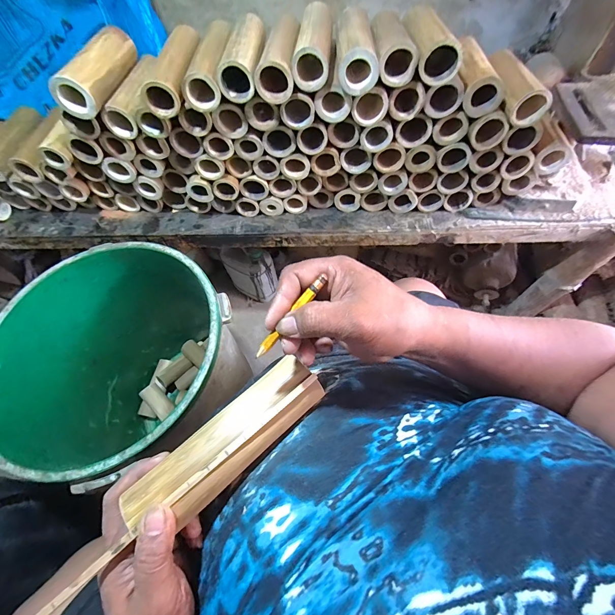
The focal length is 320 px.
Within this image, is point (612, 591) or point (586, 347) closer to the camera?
point (612, 591)

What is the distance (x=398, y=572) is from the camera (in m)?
0.185

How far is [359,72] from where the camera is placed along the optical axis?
18.37 inches

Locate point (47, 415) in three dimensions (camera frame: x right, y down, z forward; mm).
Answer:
(-562, 233, 684)

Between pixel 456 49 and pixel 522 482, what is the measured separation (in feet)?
1.648

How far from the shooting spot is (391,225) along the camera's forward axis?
0.672 metres

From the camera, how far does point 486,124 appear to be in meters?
0.515

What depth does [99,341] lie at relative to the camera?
0.859m

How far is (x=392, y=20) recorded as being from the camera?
19.21 inches

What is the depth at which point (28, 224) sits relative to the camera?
73.7cm

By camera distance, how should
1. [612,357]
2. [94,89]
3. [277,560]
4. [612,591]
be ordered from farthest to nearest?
[94,89] > [612,357] > [277,560] > [612,591]

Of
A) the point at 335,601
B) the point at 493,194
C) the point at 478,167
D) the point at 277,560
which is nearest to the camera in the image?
the point at 335,601

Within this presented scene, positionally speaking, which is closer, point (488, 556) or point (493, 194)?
point (488, 556)

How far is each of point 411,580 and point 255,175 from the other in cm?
62.4

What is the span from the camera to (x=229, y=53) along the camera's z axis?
1.468 ft

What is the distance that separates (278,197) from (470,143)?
363 millimetres

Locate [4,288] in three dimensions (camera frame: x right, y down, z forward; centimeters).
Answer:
(-104.1, -6.4, 108.8)

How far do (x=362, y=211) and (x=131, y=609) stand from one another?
2.253ft

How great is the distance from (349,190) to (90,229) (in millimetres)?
588

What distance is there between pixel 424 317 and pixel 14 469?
644 mm

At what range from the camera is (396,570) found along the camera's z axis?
0.186m

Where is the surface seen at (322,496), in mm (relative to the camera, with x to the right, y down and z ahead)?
(11, 144, 242)

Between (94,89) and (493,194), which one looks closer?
(94,89)
